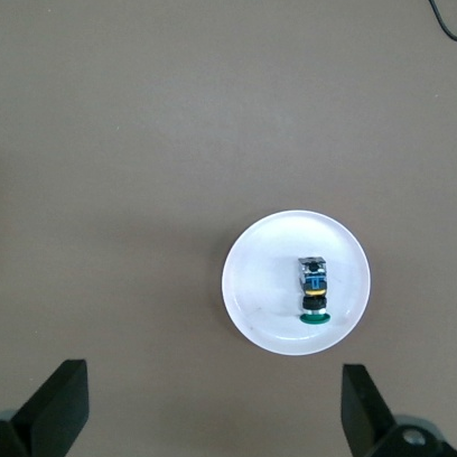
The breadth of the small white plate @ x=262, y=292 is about 19 centimetres.
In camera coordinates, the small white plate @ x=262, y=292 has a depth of 56 centimetres.
